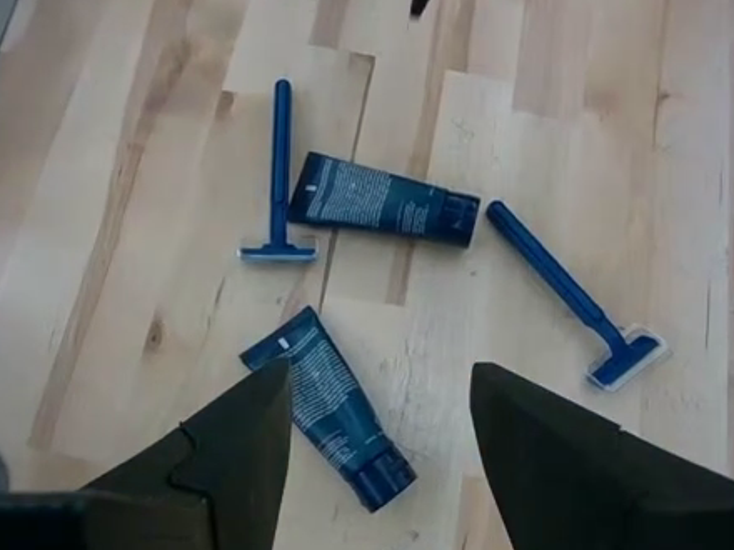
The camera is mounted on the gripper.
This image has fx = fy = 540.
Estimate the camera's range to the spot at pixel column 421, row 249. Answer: 12.0 inches
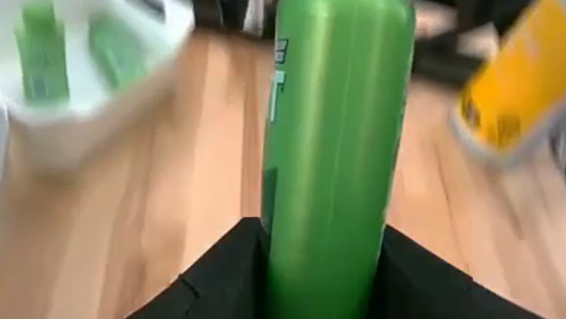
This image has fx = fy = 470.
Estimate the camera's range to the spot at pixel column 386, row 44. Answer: 3.1 inches
